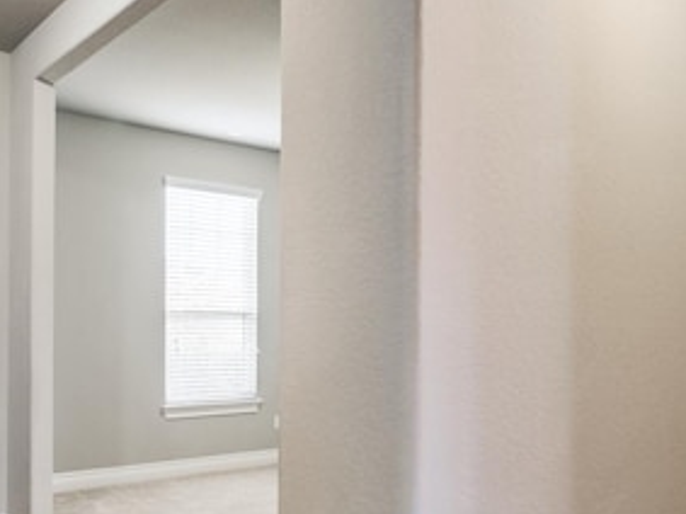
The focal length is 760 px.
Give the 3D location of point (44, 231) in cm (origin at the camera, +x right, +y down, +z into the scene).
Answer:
(-146, -12, 361)

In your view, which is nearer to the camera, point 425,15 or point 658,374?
point 425,15

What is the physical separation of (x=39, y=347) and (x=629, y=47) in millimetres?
2781

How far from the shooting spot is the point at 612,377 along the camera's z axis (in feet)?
7.13

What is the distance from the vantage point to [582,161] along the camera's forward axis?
7.01 feet

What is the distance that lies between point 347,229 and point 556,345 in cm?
63

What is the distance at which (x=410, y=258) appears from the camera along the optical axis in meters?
1.66

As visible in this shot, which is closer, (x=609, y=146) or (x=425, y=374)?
(x=425, y=374)

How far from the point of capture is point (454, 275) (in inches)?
68.1

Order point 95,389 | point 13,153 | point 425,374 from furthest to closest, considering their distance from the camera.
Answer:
point 95,389
point 13,153
point 425,374

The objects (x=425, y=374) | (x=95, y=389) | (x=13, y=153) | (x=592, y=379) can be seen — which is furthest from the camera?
(x=95, y=389)

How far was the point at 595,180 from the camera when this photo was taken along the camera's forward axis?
2.17m

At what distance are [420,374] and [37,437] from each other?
2559 millimetres

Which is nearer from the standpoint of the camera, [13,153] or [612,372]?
[612,372]

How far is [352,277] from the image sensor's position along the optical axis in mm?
1794

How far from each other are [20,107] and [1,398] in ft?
4.84

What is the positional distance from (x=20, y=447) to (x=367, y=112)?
2720 millimetres

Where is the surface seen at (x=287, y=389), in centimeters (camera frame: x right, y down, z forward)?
(-15, 34, 193)

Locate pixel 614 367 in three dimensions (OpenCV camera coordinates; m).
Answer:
(0.75, 0.32, 2.18)

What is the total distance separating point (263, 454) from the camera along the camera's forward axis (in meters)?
5.92

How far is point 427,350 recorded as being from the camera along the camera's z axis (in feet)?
5.42

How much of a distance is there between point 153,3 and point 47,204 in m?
1.27

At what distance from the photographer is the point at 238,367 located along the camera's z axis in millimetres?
5854
